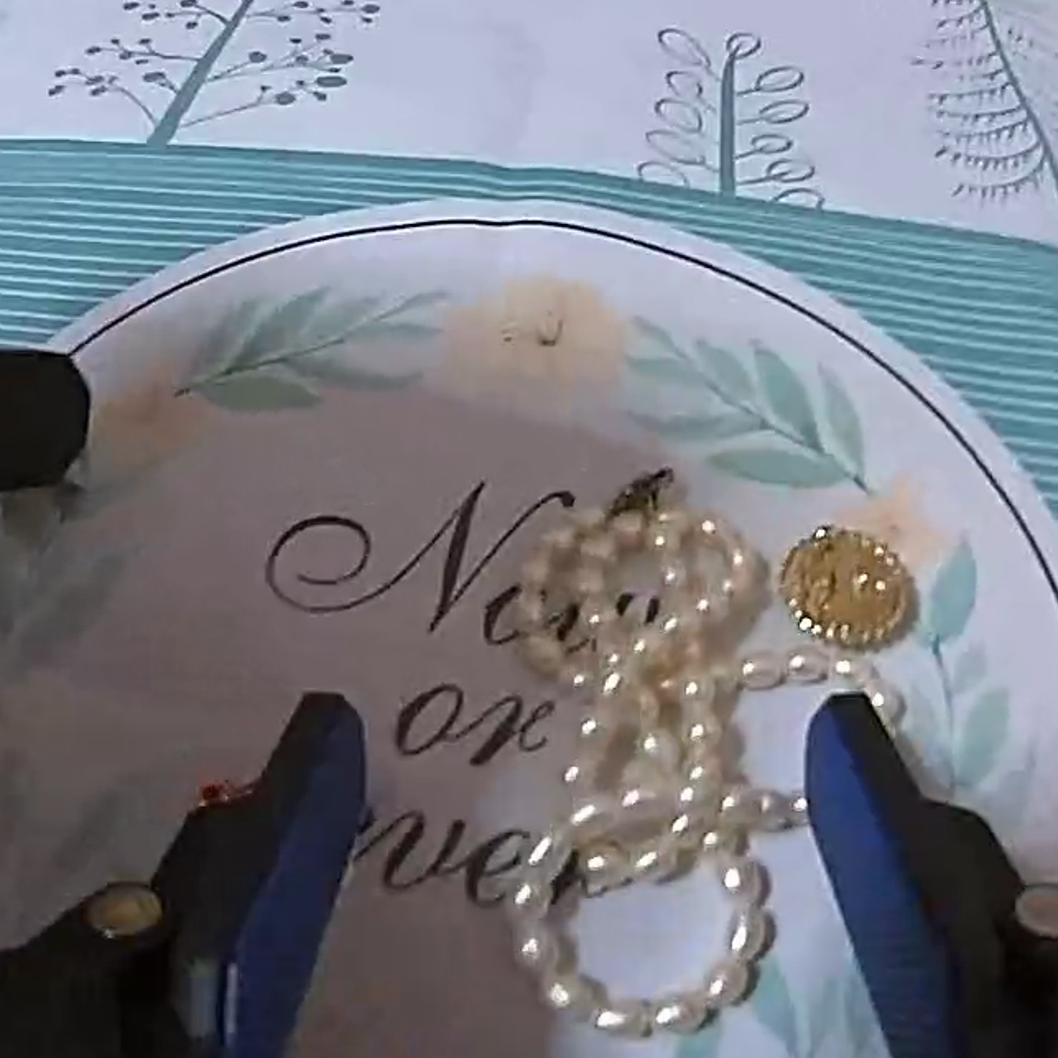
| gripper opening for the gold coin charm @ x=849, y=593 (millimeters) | 20 |
